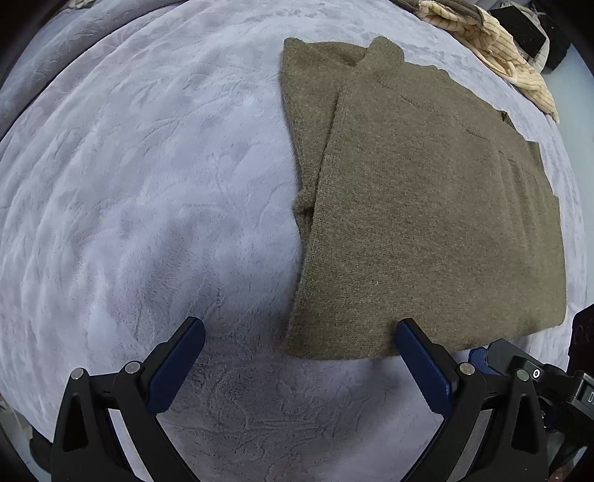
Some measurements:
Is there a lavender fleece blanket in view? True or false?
True
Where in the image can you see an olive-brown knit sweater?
(426, 207)
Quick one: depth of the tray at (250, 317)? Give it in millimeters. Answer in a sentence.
I'd need a view that shows the tray, and this one doesn't.
